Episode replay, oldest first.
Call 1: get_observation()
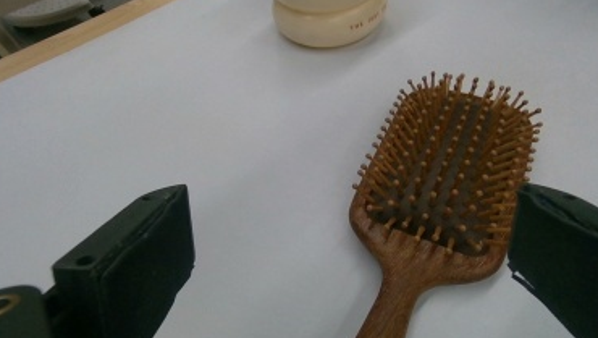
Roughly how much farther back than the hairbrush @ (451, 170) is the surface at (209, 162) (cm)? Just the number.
5.4
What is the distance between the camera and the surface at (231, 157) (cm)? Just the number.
24.9
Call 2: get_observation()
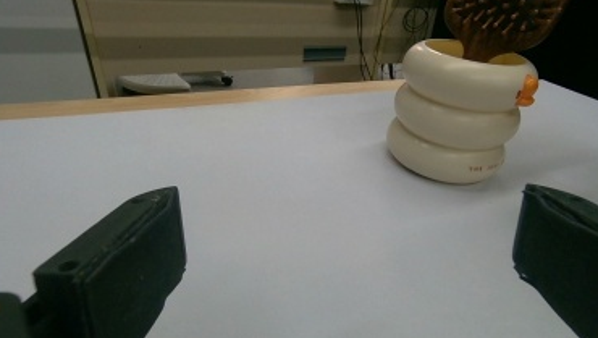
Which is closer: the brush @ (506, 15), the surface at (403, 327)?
surface at (403, 327)
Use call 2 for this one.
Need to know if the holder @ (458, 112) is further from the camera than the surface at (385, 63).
No.
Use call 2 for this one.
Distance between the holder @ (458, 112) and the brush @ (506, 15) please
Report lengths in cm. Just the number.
7.7
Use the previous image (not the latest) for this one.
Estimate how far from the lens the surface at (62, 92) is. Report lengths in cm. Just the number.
32.3
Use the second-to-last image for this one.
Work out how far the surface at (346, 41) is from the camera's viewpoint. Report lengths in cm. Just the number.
29.8
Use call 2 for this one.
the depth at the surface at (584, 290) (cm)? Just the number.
6.8
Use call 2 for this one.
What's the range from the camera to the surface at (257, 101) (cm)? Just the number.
41.5
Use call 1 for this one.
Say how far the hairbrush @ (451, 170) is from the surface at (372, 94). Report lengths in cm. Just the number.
9.9
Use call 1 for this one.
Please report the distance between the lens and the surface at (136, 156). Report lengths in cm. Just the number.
26.2
